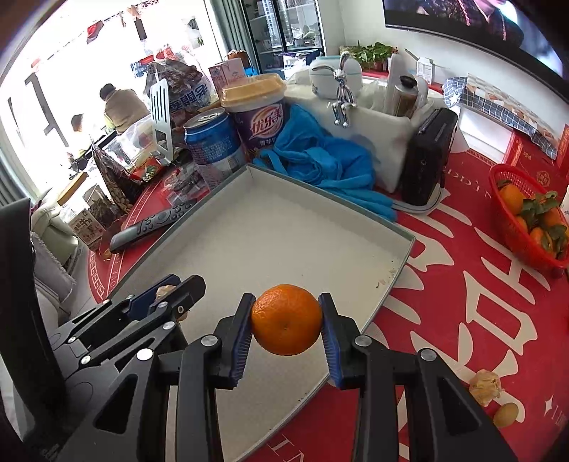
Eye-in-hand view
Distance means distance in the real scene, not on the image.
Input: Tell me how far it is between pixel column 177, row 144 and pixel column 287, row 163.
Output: 10 inches
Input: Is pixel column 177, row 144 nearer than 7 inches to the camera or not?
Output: No
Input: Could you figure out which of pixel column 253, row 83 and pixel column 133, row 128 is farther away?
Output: Pixel column 133, row 128
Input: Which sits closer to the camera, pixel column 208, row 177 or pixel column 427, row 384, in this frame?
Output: Pixel column 427, row 384
